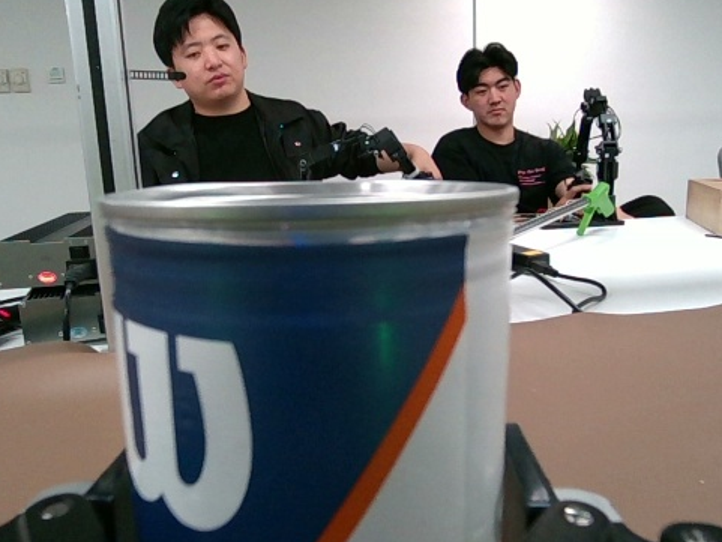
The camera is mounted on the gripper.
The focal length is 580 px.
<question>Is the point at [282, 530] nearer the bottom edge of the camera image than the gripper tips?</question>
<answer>Yes.</answer>
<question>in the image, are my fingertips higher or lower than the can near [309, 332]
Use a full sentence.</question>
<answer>The fingertips are lower in the image.</answer>
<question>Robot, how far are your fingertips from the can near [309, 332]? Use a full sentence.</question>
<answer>The can near [309, 332] lies roughly 9.0 centimetres from the fingertips.</answer>
